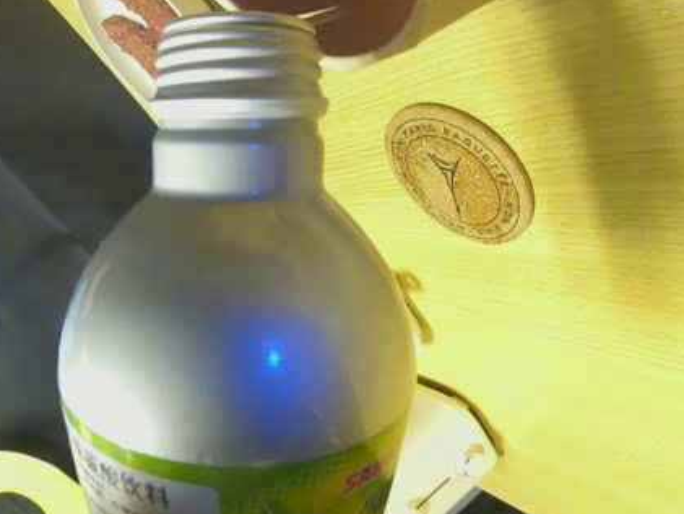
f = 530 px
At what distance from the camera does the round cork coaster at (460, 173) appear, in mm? 285mm
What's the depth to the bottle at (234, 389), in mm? 69mm
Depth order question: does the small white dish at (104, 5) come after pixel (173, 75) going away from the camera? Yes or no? yes
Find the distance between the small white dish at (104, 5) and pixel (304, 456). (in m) 0.456m
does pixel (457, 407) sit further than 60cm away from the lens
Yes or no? no
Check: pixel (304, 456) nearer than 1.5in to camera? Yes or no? no
